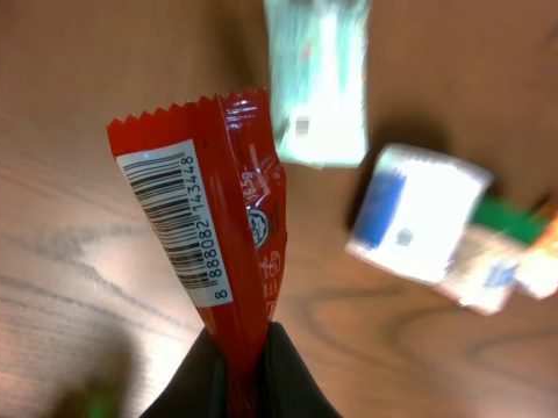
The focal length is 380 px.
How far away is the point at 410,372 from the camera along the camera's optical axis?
15.40 inches

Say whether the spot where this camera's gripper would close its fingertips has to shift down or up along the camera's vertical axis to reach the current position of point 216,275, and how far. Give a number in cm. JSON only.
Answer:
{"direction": "up", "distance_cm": 2.1}

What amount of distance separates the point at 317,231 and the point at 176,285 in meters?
0.133

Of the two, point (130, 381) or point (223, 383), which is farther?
point (130, 381)

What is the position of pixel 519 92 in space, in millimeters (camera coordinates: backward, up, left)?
(-376, 111, -226)

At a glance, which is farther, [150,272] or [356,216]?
[356,216]

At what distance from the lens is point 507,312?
0.411 meters

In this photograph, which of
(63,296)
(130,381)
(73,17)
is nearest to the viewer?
(73,17)

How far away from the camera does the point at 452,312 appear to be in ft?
1.290

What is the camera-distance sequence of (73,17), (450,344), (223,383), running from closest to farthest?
1. (223,383)
2. (73,17)
3. (450,344)

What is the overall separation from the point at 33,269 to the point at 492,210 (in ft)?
1.218

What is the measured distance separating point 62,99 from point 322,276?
262 millimetres

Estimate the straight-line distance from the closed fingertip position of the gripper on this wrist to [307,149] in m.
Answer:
0.215

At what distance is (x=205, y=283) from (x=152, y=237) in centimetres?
24.7

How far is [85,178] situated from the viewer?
0.934ft

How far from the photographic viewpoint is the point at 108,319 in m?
0.305

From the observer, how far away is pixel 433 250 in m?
0.288

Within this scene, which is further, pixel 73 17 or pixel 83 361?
pixel 83 361

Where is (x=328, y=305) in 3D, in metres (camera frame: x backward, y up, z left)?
(-0.356, -0.090, -0.045)

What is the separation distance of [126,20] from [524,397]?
54.4cm

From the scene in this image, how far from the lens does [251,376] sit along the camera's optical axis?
0.079 meters

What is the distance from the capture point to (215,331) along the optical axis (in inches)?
3.03

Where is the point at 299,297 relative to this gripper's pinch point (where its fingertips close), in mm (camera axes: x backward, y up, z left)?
(-252, -47, -27)

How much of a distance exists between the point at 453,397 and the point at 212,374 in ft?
1.408

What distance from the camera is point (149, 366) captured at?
32.0 cm

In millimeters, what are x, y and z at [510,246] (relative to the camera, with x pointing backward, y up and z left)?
(-316, -30, -183)

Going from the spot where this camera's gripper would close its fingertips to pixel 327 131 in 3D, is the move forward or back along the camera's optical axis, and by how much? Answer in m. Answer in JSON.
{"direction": "forward", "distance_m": 0.208}
